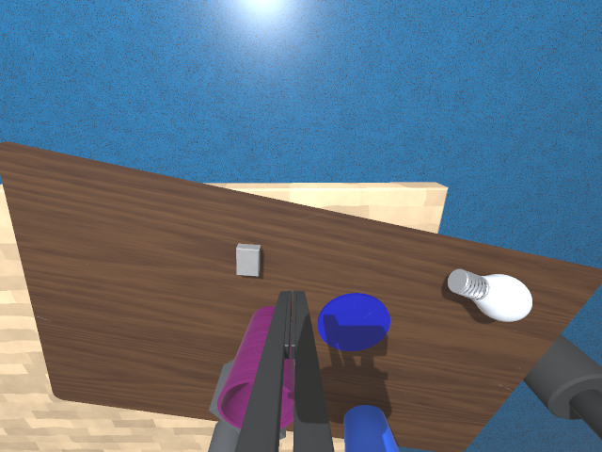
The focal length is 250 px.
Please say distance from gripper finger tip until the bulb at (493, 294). 8.9 in
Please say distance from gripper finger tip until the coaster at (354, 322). 7.9 in
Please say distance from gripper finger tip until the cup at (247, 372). 4.9 in
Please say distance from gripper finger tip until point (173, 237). 7.4 in
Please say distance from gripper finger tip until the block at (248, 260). 5.5 in
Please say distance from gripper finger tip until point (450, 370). 13.2 in
